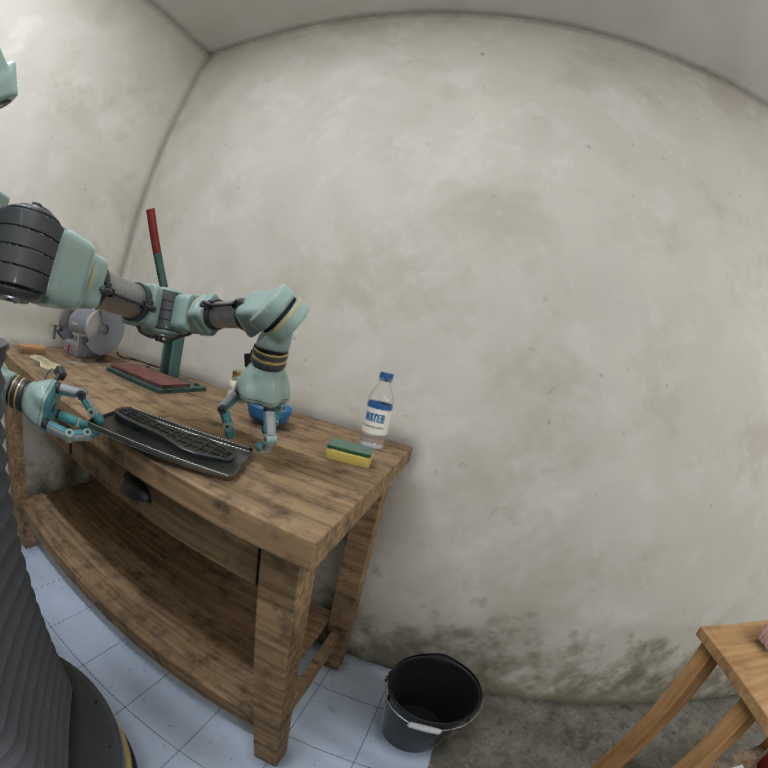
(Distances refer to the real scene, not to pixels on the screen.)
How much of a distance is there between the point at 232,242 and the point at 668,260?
1448mm

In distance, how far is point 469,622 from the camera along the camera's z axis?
0.969m

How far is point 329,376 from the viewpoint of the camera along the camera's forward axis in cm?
106.7

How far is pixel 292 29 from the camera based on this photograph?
3.578 ft

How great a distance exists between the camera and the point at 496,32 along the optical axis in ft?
2.824

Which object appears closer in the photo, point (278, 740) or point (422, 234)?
point (278, 740)

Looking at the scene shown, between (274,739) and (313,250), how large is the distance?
137.9cm

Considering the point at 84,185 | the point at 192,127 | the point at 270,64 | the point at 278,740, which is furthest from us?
the point at 192,127

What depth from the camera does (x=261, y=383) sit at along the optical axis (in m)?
0.540

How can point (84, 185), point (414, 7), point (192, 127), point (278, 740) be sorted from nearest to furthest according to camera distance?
point (278, 740)
point (414, 7)
point (84, 185)
point (192, 127)

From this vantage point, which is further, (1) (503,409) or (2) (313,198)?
(2) (313,198)

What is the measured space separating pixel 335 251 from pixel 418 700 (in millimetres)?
1507

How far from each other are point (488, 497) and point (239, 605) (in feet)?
2.804

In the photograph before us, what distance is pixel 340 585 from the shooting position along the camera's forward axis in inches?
38.05

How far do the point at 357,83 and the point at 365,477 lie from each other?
4.445 ft

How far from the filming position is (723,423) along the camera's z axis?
2.427ft

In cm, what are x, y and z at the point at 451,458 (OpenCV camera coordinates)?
(18.9, 20.8, 97.7)

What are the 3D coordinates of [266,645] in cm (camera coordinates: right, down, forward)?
(-20.8, 46.4, 49.5)

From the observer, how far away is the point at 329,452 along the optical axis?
72.5 cm

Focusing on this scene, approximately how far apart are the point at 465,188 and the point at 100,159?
5.100 feet

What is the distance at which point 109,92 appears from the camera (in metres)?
0.871

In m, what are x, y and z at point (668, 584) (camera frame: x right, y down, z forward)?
(0.933, 0.658, 0.784)
